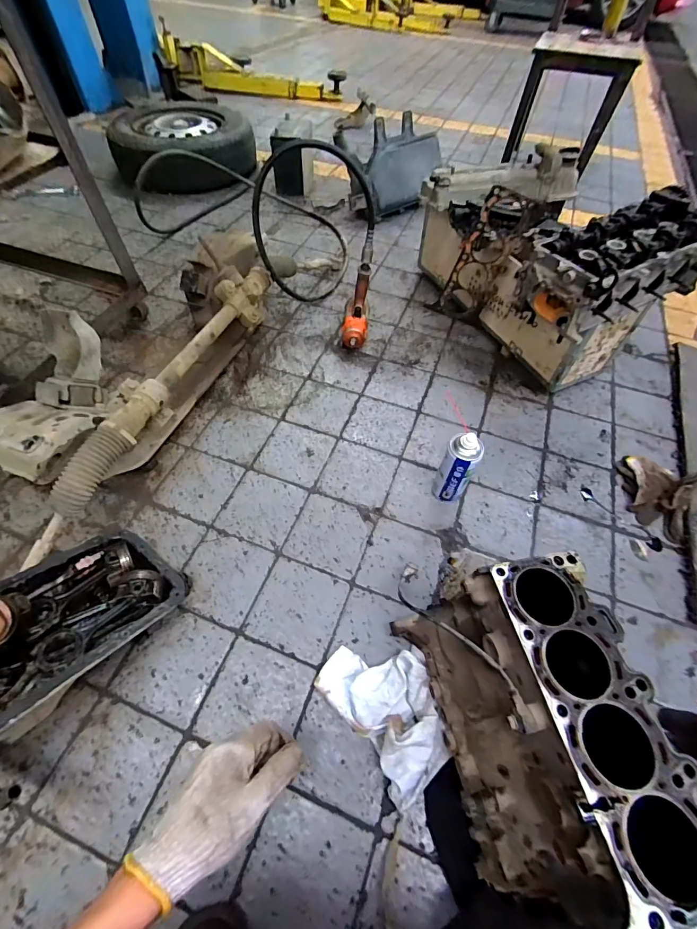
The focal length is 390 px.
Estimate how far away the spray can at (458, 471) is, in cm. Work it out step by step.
Opposite edges: (474, 432), (440, 501)
Actual size across the view ≈ 15.3 cm
Size in pixels = √((474 − 440)² + (501 − 432)²) = 77 px
Depth = focal length × actual size ÷ size in pixels = 390 × 15.3 ÷ 77 = 77.5 cm
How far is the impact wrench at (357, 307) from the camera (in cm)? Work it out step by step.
Opposite edges: (361, 263), (356, 350)
Actual size across the view ≈ 24.2 cm
Size in pixels = √((361 − 356)² + (350 − 263)²) = 87 px
Depth = focal length × actual size ÷ size in pixels = 390 × 24.2 ÷ 87 = 108.5 cm
